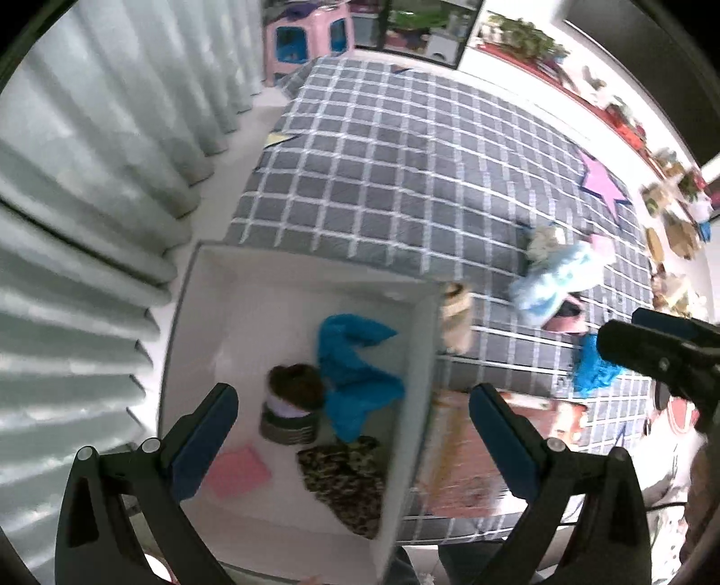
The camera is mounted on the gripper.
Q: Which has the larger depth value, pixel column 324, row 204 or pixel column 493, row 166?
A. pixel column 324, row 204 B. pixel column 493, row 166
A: B. pixel column 493, row 166
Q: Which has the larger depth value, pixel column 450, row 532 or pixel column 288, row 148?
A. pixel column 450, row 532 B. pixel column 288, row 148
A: B. pixel column 288, row 148
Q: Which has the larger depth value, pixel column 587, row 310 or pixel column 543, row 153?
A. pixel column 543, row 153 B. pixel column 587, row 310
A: A. pixel column 543, row 153
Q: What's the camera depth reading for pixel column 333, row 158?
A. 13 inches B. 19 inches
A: A. 13 inches
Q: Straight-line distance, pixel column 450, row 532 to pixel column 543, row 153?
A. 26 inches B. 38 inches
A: A. 26 inches
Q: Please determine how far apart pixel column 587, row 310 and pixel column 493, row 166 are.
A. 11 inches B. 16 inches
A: A. 11 inches
